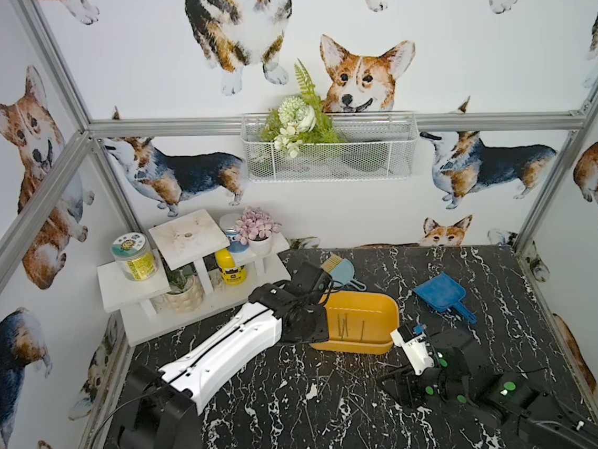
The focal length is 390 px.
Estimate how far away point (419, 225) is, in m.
1.226
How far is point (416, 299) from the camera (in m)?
1.122
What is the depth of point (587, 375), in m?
0.996
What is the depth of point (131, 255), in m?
0.899
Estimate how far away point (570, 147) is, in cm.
99.6
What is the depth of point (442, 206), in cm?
116.5
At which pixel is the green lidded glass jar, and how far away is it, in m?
(132, 251), 0.902 m
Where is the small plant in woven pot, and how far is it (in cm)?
(185, 295), 102.4 cm
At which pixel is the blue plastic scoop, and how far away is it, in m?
(443, 292), 1.135 m
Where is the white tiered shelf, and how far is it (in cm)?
(192, 277), 105.1 cm
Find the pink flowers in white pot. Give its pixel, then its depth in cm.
(255, 228), 92.9 cm
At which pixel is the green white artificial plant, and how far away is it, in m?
(296, 121), 0.804 m
